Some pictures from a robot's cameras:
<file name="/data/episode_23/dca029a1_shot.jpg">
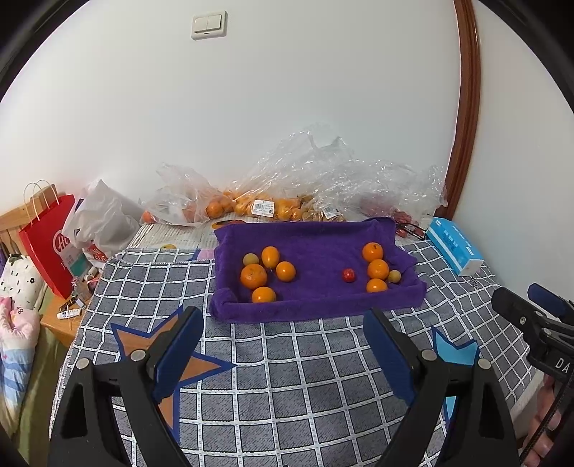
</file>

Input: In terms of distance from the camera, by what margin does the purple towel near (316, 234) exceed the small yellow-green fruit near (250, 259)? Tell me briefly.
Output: The purple towel near (316, 234) is 3.7 inches farther back.
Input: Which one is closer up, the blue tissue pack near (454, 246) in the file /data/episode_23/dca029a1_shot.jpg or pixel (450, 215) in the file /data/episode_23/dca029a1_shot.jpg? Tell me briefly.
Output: It's the blue tissue pack near (454, 246) in the file /data/episode_23/dca029a1_shot.jpg.
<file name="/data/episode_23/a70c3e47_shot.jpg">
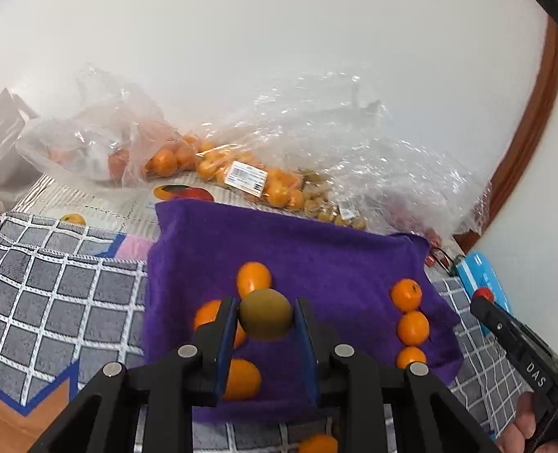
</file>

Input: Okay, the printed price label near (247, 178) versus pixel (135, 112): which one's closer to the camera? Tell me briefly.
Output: Pixel (135, 112) is in front.
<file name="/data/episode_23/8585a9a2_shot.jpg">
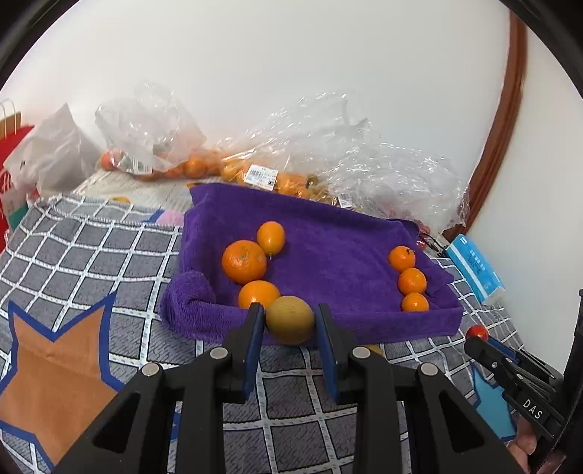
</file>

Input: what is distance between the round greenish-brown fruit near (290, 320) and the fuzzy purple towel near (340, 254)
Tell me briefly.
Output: approx 8.1 inches
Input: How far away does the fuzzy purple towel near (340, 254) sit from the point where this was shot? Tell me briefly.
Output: I'd estimate 12.0 inches.
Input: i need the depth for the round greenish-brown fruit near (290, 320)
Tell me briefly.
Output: Approximately 4.3 inches.
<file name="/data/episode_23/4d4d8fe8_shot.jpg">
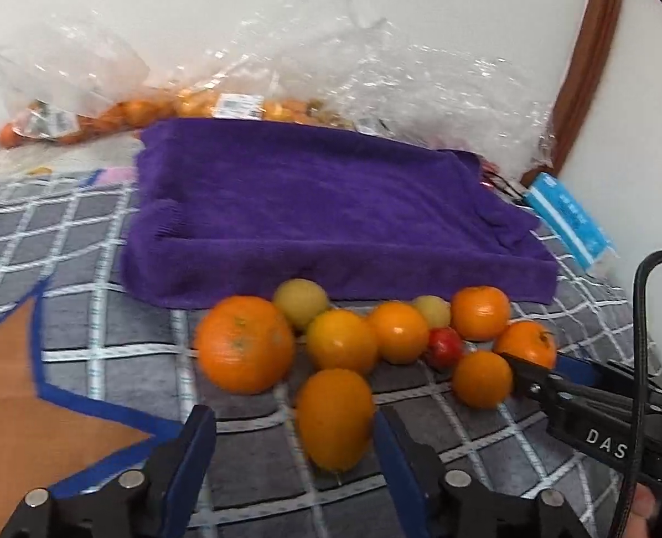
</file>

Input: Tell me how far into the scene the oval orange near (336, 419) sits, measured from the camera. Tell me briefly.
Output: Roughly 4.3 inches.
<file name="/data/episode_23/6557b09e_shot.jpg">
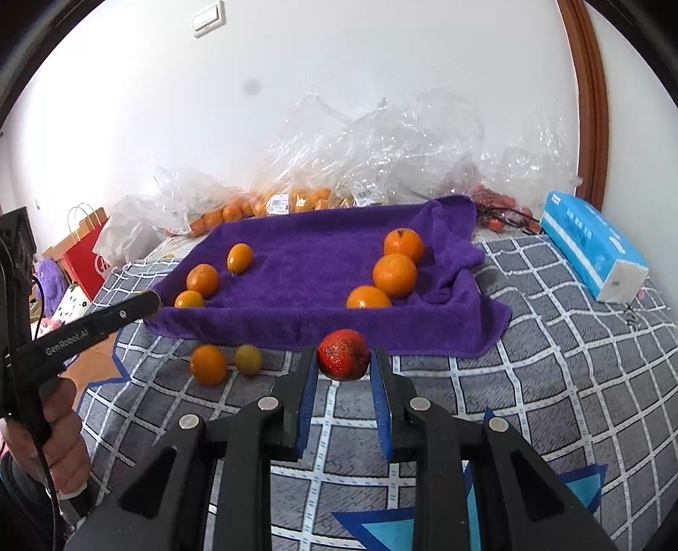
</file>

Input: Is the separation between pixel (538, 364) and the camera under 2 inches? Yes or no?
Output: no
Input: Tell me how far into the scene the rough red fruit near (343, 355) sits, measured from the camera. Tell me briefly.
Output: About 4.3 inches from the camera.
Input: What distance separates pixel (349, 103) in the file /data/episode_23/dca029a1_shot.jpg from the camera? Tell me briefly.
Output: 18.5 inches, roughly.
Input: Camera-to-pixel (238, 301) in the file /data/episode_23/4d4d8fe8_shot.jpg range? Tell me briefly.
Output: Estimated at 5.4 inches.
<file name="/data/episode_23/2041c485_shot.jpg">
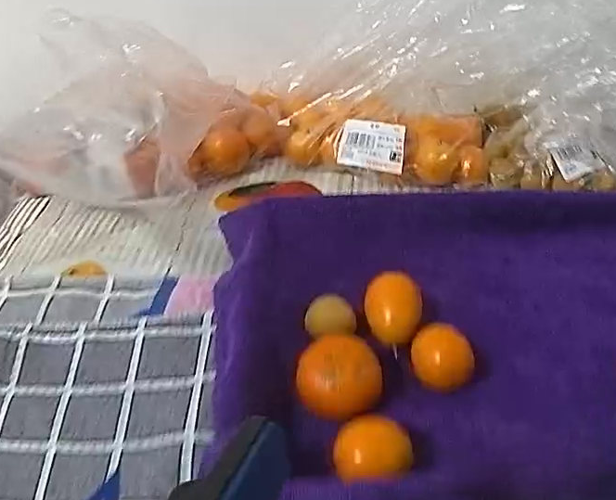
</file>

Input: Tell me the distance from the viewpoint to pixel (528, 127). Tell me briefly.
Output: Pixel (528, 127) sits about 16.2 inches away.
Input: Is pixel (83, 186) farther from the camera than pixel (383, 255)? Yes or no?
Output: yes
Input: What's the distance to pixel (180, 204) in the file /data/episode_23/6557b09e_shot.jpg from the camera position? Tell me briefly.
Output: Depth: 15.2 inches.
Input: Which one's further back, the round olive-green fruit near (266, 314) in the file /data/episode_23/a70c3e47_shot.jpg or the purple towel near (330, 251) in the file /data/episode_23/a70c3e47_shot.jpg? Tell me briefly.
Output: Probably the purple towel.
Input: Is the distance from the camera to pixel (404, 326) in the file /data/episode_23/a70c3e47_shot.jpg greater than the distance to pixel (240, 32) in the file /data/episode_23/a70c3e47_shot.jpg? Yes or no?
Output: no
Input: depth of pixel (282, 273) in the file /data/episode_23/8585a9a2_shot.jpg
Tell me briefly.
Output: The camera is 9.3 inches from pixel (282, 273) in the file /data/episode_23/8585a9a2_shot.jpg.
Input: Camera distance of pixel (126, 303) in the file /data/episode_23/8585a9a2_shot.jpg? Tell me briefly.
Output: I'd say 5.6 inches.
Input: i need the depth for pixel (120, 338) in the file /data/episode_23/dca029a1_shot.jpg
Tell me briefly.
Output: Roughly 9.5 inches.
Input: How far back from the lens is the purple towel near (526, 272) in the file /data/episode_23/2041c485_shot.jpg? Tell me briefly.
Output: The depth is 13.6 inches.
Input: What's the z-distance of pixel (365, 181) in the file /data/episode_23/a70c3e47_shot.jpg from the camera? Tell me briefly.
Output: That's 14.3 inches.
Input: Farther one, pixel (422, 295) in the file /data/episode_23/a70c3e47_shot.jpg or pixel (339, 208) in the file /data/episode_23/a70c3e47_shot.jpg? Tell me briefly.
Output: The farther one is pixel (339, 208) in the file /data/episode_23/a70c3e47_shot.jpg.
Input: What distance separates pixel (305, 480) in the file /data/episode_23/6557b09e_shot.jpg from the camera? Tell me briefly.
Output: The camera is 4.7 inches from pixel (305, 480) in the file /data/episode_23/6557b09e_shot.jpg.
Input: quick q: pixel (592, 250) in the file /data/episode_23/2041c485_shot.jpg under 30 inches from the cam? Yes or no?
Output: yes
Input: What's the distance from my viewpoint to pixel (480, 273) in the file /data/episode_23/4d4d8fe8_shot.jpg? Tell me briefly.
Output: Pixel (480, 273) in the file /data/episode_23/4d4d8fe8_shot.jpg sits about 8.8 inches away.
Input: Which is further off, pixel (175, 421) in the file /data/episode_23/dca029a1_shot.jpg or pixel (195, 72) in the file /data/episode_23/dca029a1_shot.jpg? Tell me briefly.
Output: Pixel (195, 72) in the file /data/episode_23/dca029a1_shot.jpg sits farther back.
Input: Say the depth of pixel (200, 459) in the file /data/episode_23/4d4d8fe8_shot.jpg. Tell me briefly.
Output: Looks like 3.2 inches.
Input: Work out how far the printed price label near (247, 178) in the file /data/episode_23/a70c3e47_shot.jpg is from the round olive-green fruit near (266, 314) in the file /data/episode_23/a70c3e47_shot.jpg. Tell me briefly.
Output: Looks like 10.4 inches.
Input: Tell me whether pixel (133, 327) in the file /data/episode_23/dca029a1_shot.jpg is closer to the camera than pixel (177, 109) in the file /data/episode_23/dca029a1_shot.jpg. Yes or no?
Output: yes
